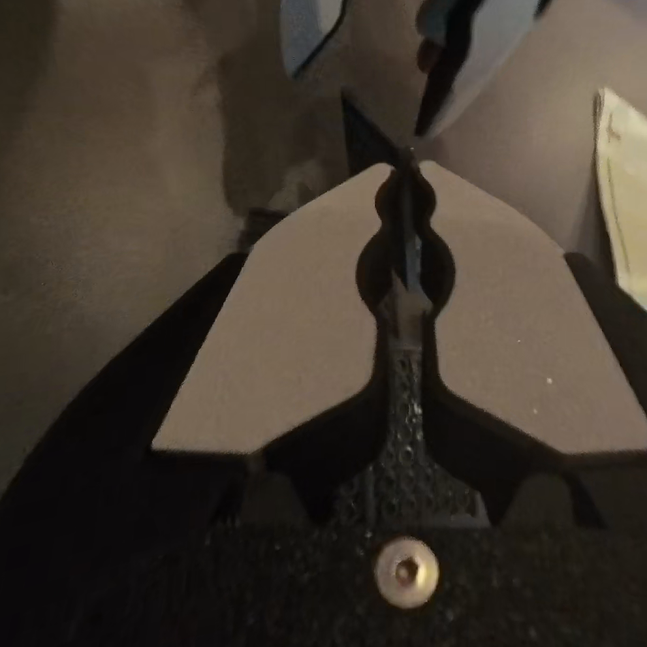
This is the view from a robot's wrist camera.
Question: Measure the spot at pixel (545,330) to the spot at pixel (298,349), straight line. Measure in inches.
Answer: 1.5

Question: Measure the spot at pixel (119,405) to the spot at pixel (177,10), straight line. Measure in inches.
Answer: 8.1

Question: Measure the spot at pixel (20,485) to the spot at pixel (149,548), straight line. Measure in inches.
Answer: 0.7

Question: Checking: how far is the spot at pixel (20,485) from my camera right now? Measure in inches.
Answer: 2.8

